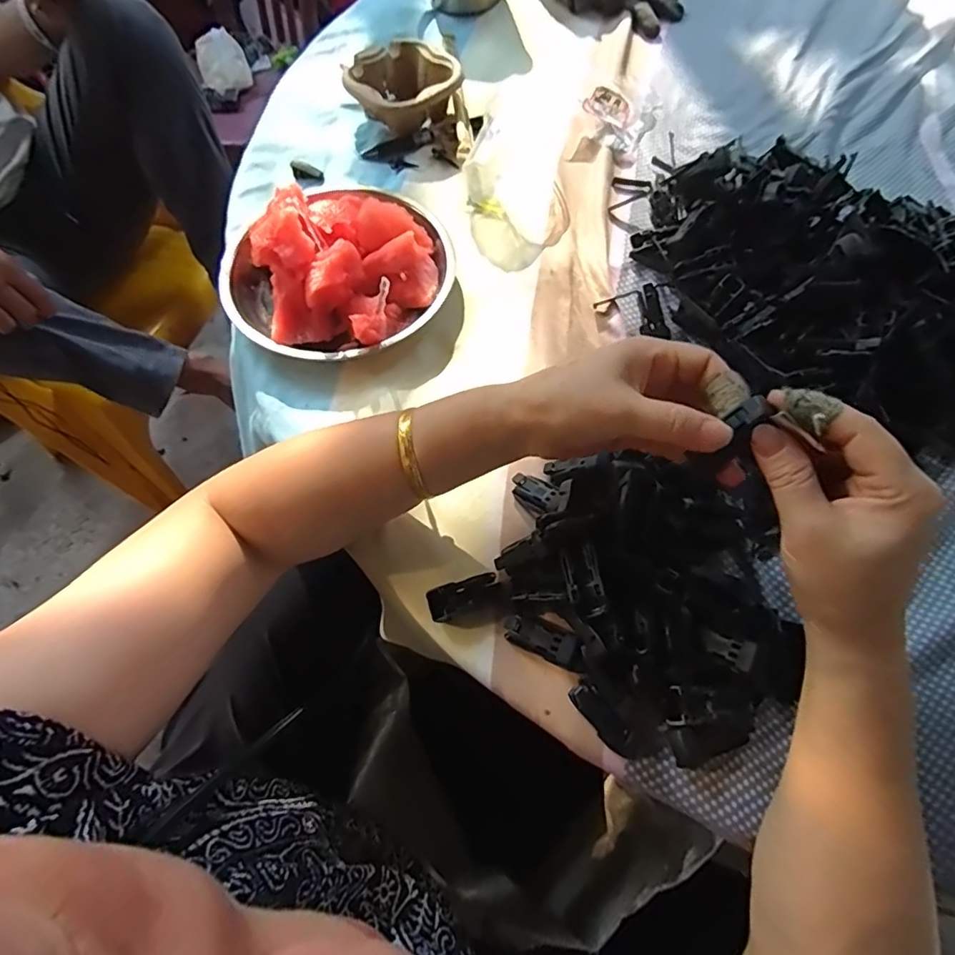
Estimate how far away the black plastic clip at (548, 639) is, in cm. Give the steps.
Edges: (505, 625), (583, 660)
True size ~ 5.2 cm
Apparent size = sqrt((583 - 505)**2 + (660 - 625)**2) = 85 px
Focal length ~ 540 px
Depth = focal length * true size / apparent size = 540 * 5.2 / 85 = 33.0 cm
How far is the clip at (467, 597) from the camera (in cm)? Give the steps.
Edges: (429, 610), (501, 584)
True size ~ 4.9 cm
Apparent size = sqrt((501 - 429)**2 + (610 - 584)**2) = 77 px
Depth = focal length * true size / apparent size = 540 * 4.9 / 77 = 34.4 cm
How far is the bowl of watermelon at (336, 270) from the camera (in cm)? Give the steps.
Edges: (219, 273), (454, 272)
True size ~ 18.4 cm
Apparent size = sqrt((454 - 219)**2 + (273 - 272)**2) = 235 px
Depth = focal length * true size / apparent size = 540 * 18.4 / 235 = 42.3 cm
